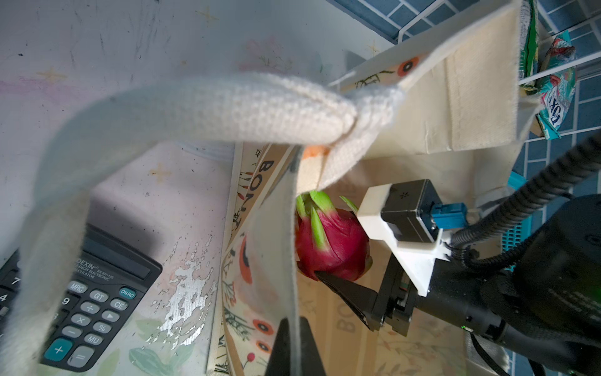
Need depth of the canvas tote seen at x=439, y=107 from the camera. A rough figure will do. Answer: roughly 15 cm
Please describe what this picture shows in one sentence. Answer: A black robotic gripper reaches into an open, printed cream fabric bag holding a pink dragon fruit, with a dark calculator lying on the pale surface to the left.
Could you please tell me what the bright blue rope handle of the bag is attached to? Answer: The handle is white, and it's attached to the cream bag.
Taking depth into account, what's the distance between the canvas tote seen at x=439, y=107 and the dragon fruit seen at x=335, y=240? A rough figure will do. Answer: roughly 13 cm
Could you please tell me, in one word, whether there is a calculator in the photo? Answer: Yes
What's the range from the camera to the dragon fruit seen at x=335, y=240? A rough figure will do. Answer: roughly 21 cm
